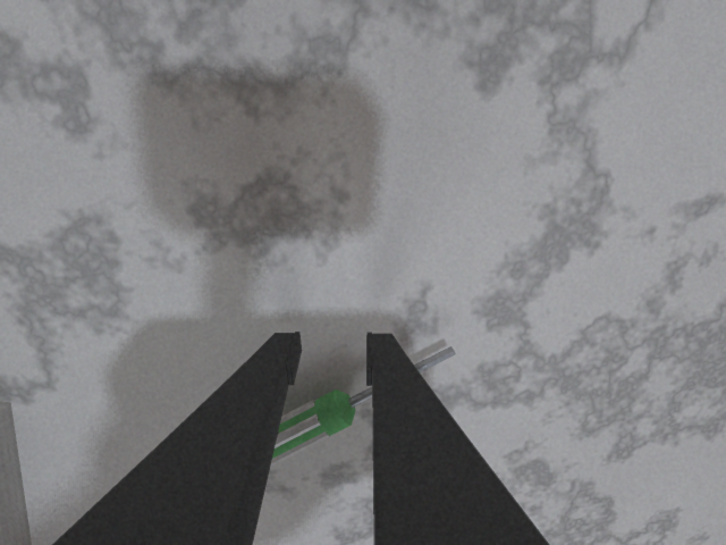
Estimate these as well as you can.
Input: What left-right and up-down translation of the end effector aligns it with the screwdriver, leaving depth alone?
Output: Left: 0.2 centimeters; down: 2.3 centimeters.
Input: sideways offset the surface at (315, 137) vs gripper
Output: Left: 0.4 centimeters.
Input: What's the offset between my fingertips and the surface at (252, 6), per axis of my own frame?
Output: Left: 1.8 centimeters; up: 8.4 centimeters; forward: 2.1 centimeters.
